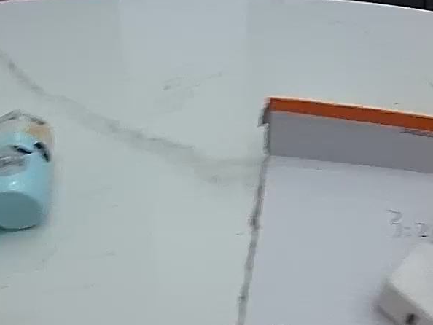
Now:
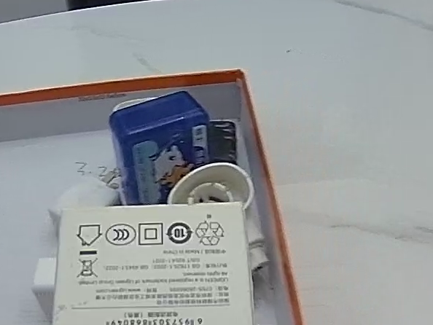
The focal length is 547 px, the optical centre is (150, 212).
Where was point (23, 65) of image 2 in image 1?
[288, 56]
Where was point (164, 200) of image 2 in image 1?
out of view
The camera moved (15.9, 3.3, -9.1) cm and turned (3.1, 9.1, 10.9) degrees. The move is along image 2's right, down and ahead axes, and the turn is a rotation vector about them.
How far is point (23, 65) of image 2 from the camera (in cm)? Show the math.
In image 1: (288, 56)
Lens distortion: too large to triangulate
Depth by eye ≈ 56.1 cm
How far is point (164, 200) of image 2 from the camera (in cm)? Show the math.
In image 1: out of view, so can't triangulate
Depth by eye ≈ 36.4 cm
